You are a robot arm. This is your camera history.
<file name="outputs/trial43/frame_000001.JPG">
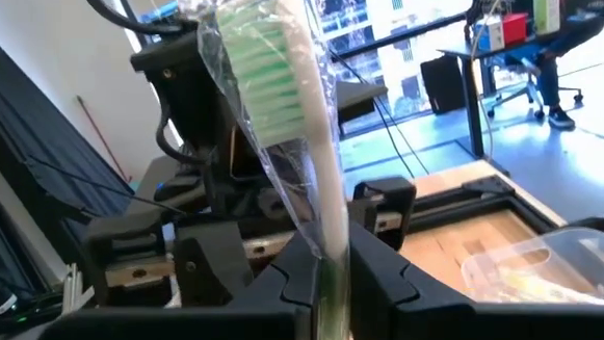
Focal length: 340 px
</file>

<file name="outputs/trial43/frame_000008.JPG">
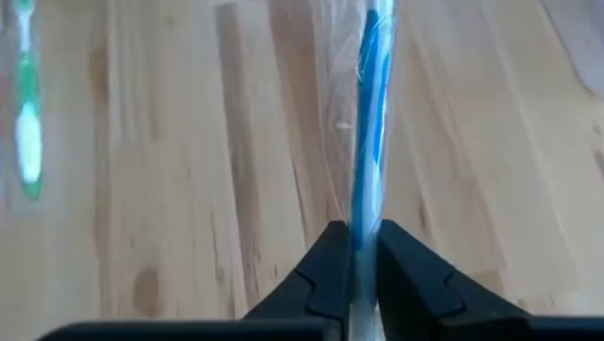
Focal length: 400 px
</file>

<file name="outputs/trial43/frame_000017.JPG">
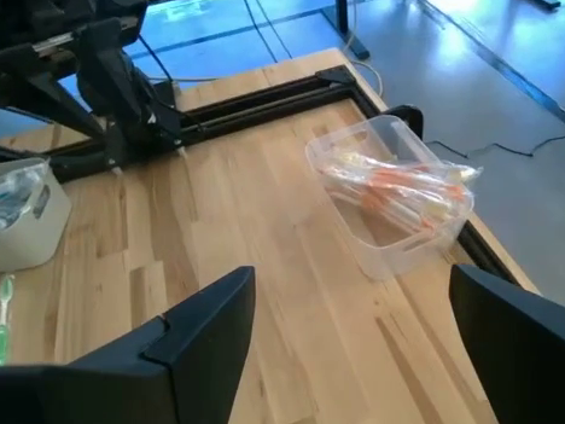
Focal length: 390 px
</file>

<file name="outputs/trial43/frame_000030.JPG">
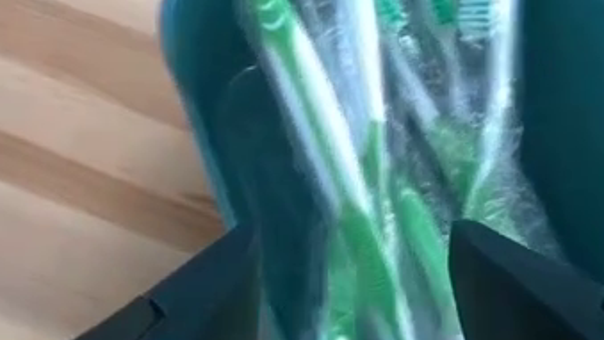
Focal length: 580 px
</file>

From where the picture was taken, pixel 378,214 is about 0.18 meters away.
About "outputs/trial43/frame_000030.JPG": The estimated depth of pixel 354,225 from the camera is 0.18 meters.
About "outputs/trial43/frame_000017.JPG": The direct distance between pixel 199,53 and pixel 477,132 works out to 1.88 meters.
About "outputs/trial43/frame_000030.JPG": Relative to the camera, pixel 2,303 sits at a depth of 0.21 meters.
